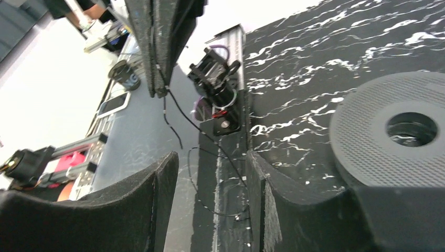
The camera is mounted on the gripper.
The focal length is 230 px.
fingertips → the dark grey spool near 367,121 (cm): 28.7
